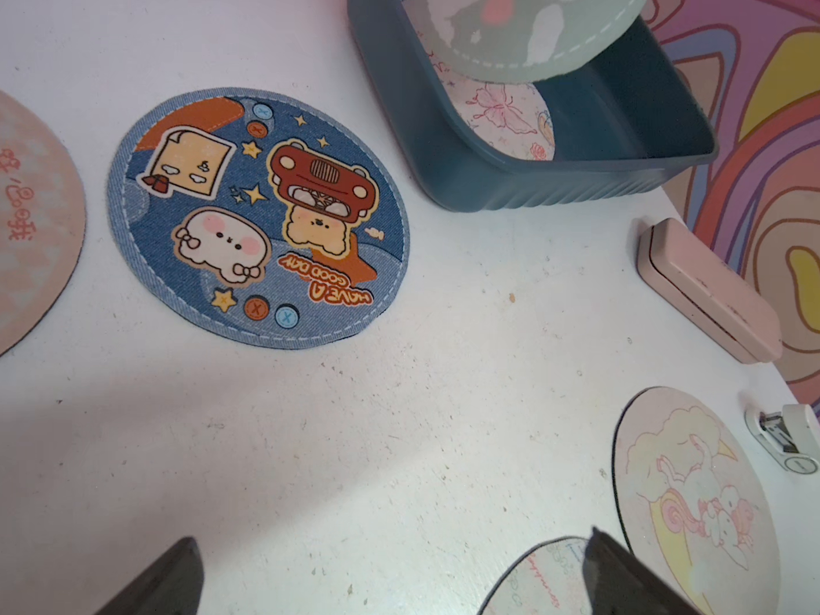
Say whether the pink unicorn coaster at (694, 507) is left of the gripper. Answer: nope
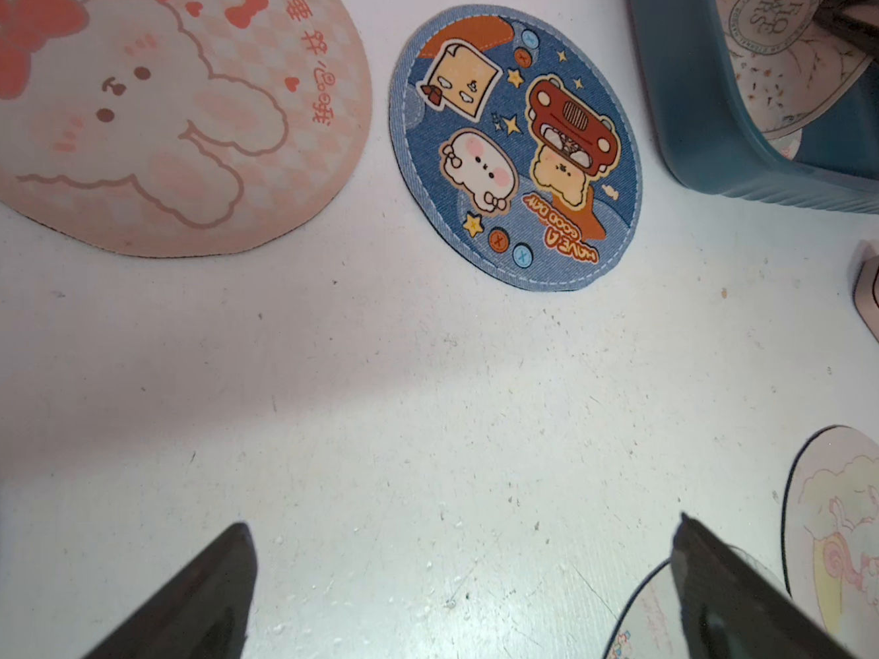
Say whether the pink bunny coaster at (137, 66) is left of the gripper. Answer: yep
